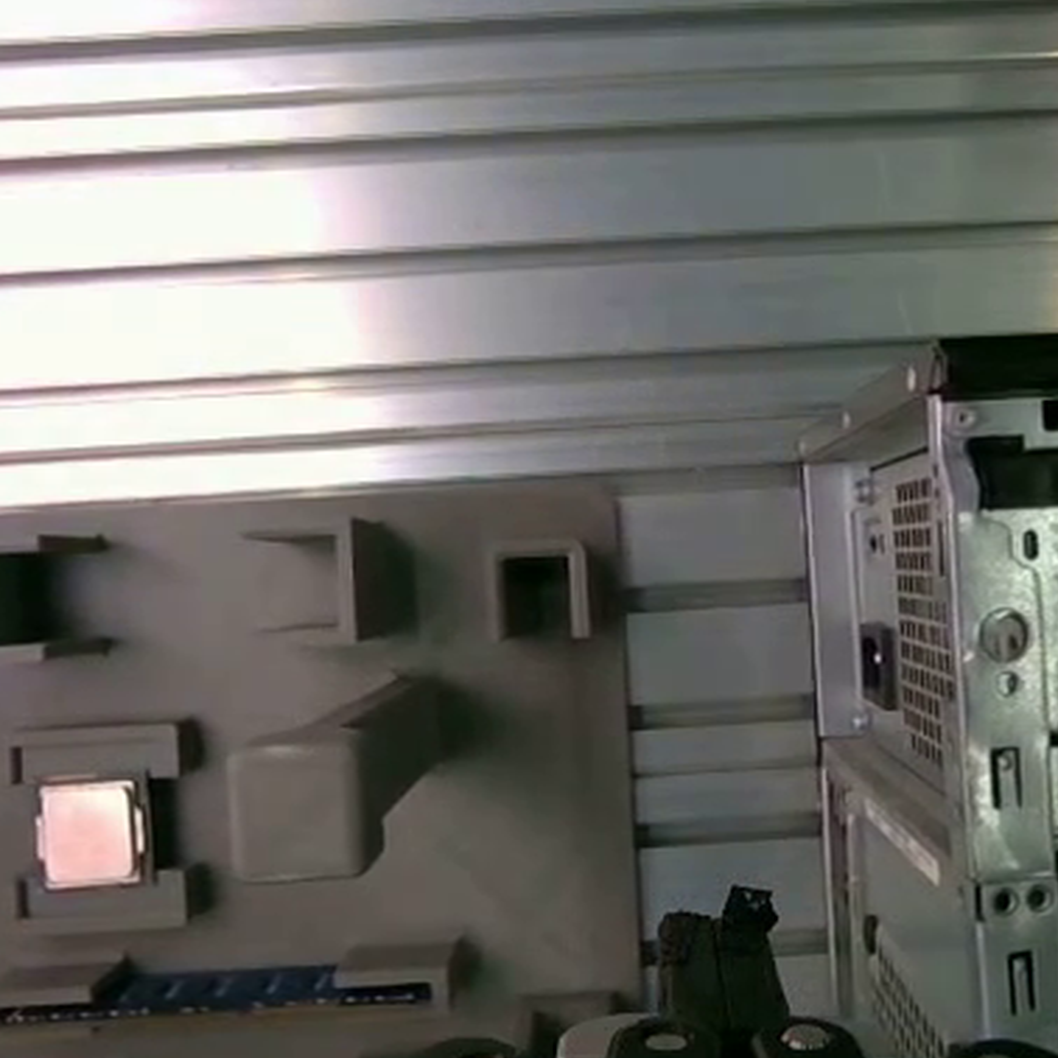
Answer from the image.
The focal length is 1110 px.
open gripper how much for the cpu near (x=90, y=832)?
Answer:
Close to 1.4 in.
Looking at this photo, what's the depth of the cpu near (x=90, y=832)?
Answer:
About 13.9 in.
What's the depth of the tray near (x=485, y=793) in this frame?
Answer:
Roughly 14.6 in.
